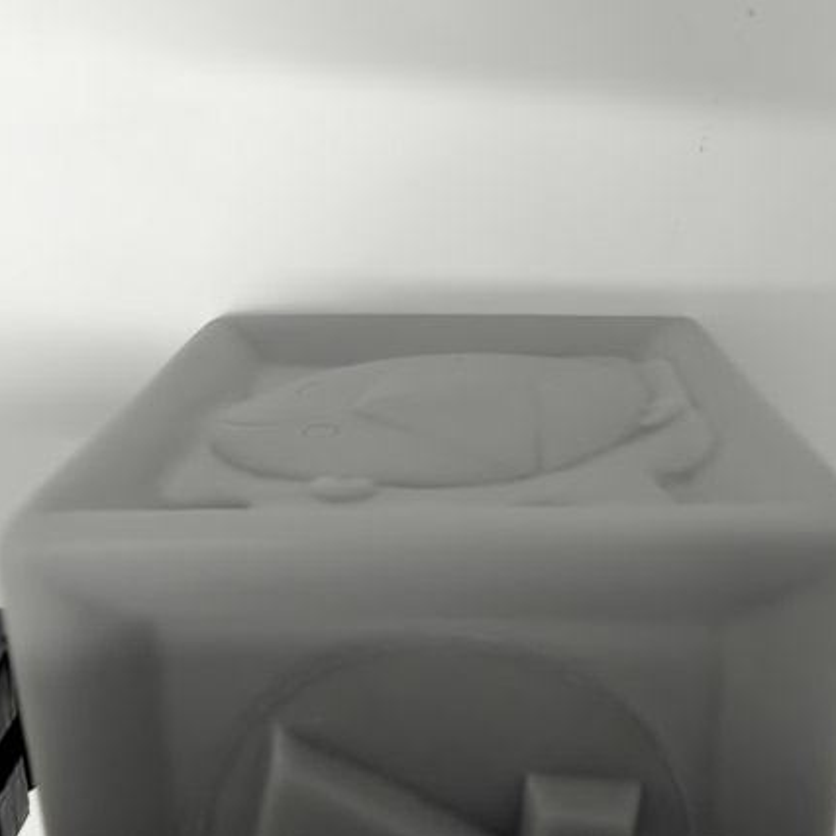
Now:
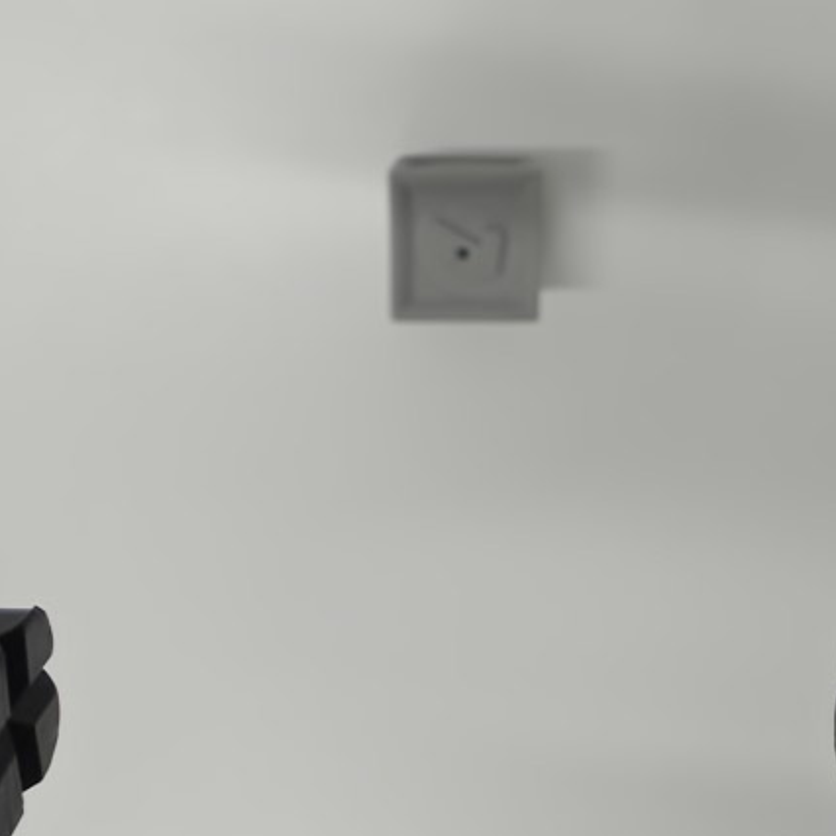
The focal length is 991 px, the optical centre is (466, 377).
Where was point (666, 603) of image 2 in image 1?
out of view
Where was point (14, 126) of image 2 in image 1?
out of view
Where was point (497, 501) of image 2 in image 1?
out of view
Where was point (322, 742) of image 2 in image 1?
out of view
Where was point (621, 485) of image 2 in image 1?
out of view
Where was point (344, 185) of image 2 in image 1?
[38, 413]
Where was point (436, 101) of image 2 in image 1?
[352, 120]
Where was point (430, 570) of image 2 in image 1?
out of view
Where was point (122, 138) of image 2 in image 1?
out of view
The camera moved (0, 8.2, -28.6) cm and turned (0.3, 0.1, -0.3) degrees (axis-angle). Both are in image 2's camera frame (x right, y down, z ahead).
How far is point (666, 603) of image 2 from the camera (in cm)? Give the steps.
Same point in image 1: out of view, so can't triangulate
Depth by eye: about 45.1 cm
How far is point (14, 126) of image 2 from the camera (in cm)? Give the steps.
Same point in image 1: out of view, so can't triangulate
Depth by eye: about 39.6 cm
